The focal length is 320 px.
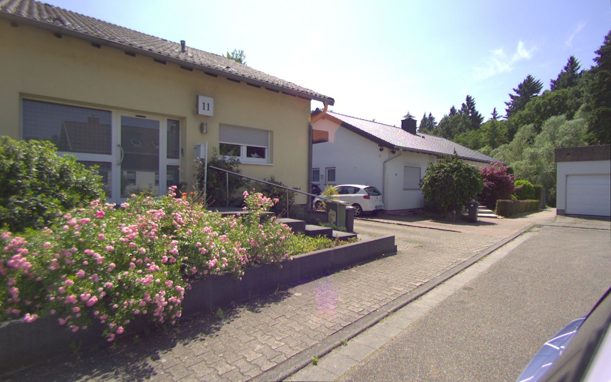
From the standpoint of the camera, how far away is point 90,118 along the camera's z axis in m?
6.65

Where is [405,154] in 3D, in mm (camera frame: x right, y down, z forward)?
(5968, -1835, 18152)

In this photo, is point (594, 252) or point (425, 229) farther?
point (425, 229)

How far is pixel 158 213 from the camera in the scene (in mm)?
3849

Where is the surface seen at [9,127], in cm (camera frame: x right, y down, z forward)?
(-510, -100, 551)

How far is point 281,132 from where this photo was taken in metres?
9.40

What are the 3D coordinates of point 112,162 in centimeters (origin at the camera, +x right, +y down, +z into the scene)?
(-409, -53, 683)

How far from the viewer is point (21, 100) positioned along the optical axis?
5.83 meters

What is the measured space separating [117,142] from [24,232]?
4.22 metres

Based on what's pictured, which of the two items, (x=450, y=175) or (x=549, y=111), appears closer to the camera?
(x=450, y=175)

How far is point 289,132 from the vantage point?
9544 millimetres

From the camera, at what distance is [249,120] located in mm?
8643

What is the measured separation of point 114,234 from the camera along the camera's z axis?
3.19 m

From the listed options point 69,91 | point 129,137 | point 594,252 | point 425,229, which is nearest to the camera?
point 69,91

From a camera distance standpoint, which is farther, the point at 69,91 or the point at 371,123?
the point at 371,123

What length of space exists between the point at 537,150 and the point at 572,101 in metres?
28.4

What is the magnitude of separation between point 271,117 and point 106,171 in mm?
4360

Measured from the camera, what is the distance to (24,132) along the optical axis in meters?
5.92

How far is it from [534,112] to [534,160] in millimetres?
29087

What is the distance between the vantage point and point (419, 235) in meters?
10.2

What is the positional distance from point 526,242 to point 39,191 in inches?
442

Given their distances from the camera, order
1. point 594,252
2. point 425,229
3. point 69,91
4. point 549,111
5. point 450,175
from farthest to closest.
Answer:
1. point 549,111
2. point 450,175
3. point 425,229
4. point 594,252
5. point 69,91

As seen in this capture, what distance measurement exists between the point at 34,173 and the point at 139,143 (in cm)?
377
